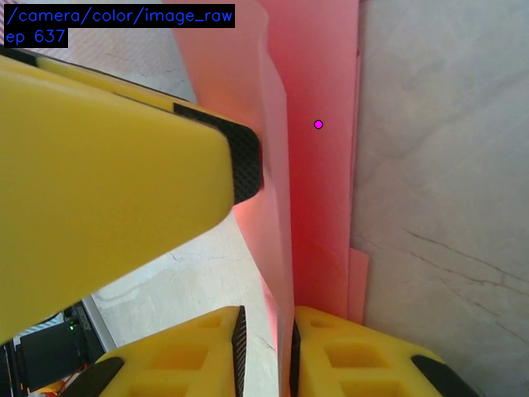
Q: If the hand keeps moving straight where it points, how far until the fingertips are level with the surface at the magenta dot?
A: Roughly 1.2 cm.
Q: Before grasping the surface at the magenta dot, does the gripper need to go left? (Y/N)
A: N.
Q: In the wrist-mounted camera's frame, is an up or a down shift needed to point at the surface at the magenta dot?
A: Up.
